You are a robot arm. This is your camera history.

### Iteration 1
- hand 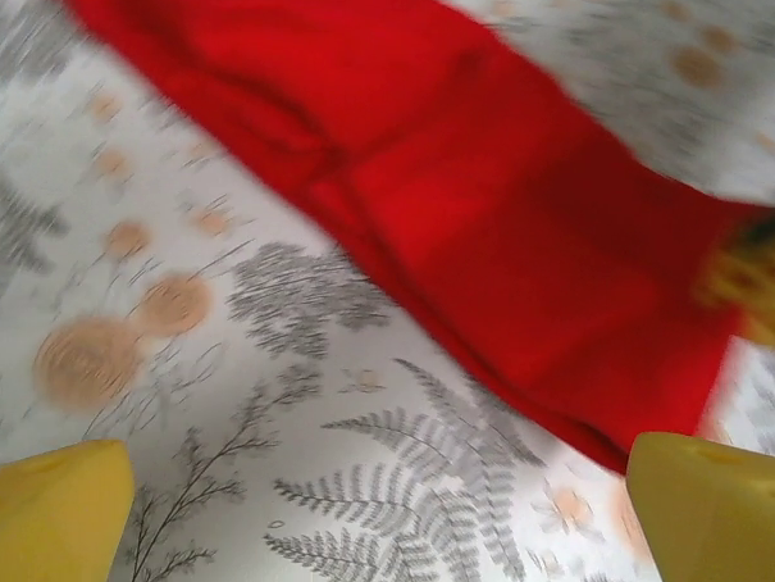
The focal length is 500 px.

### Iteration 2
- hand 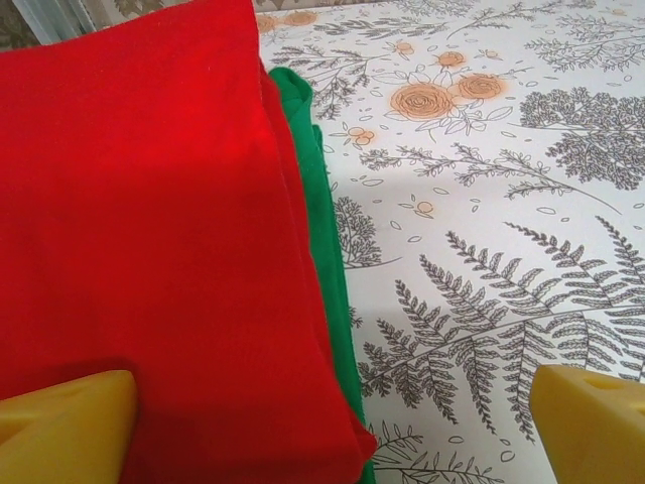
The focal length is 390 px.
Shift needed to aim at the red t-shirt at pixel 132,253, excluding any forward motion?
Go 57 mm left and 21 mm up.

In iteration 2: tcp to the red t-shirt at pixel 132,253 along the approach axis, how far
28 mm forward.

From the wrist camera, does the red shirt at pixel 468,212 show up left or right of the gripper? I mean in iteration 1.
Going by the photo, right.

